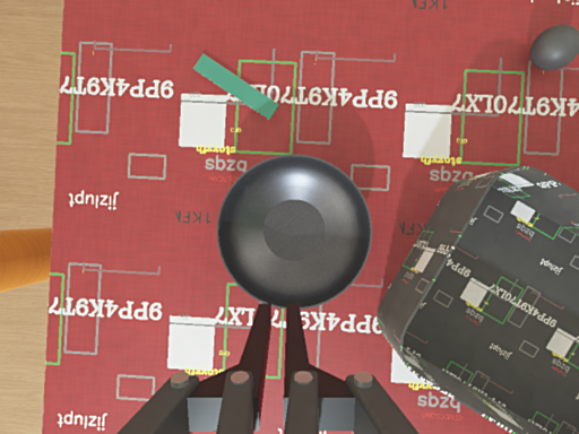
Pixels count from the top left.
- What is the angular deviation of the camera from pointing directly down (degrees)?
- 1 deg
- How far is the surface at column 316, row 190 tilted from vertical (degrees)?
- 61 deg
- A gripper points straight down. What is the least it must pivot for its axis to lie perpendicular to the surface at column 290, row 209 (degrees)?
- 0 deg
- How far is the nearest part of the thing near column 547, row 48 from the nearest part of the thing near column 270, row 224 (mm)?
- 232 mm
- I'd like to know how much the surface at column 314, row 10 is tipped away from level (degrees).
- 0 deg
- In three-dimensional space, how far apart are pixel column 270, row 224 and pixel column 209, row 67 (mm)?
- 187 mm
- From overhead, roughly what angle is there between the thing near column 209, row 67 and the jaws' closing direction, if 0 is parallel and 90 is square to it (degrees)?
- 34 deg
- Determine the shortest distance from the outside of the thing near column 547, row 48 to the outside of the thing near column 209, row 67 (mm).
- 269 mm
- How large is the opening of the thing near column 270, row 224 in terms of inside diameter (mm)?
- 148 mm
